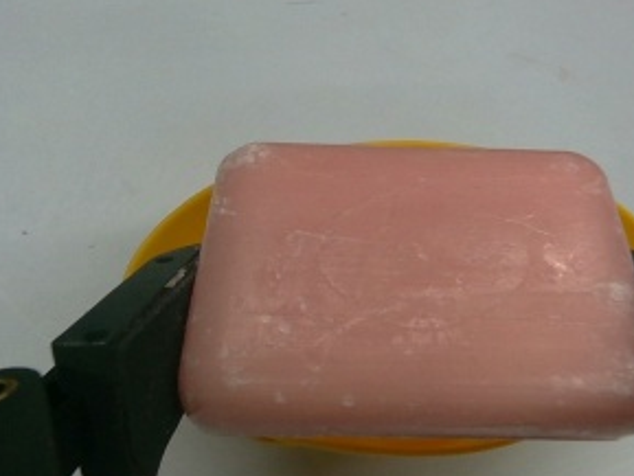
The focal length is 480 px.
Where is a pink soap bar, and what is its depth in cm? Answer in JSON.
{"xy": [420, 306], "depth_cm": 7.3}
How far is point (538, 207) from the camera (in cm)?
8.2
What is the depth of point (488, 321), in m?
0.072
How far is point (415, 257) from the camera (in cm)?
7.7
